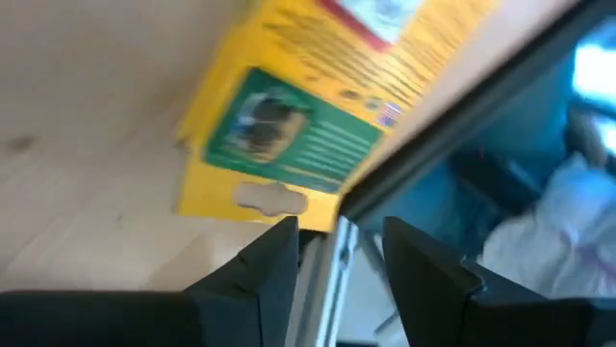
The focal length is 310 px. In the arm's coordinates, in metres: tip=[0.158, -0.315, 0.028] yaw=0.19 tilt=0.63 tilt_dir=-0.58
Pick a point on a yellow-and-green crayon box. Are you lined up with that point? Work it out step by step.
Yellow-and-green crayon box: at (308, 106)
Spot straight below the gripper: (302, 179)
Gap right in the picture: about 0.002 m
Gap up in the picture: about 0.033 m
Picture right, in the arm's axes = (cos(yaw), sin(yaw)) = (cos(0.19), sin(0.19)) = (0.982, 0.189)
Picture up, in the arm's axes = (-sin(yaw), cos(yaw)) = (-0.189, 0.982)
Move = gap right * picture right + gap up * picture up = 0.002 * (0.982, 0.189) + 0.033 * (-0.189, 0.982) = (-0.004, 0.033) m
Goal = tip + move = (0.158, -0.315) + (-0.004, 0.033) = (0.154, -0.282) m
Distance to move = sqrt((-0.004)^2 + 0.033^2) = 0.033 m
Lined up (within 0.02 m)? 0.033 >= 0.02, so no
